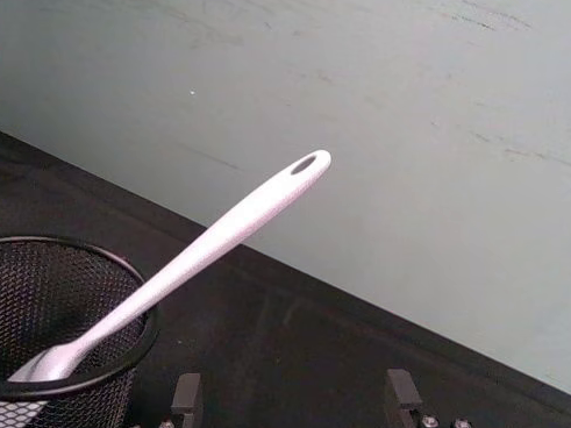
(1) Is point [178, 359] in front of point [35, 151], as seen from the camera?
Solution: yes
(2) Quick sanity check: point [247, 183] more than 1.1m out from the camera?
Solution: no
(3) What's the camera depth reading for point [115, 245]?
Solution: about 0.376m
(4) With point [408, 66] as zero, what's the depth of point [13, 65]?
Solution: about 0.161m
(5) Is it more than 0.38m from the camera to point [214, 52]?
Solution: yes
(6) how far apart point [178, 359] and point [13, 65]
Solution: about 0.749m
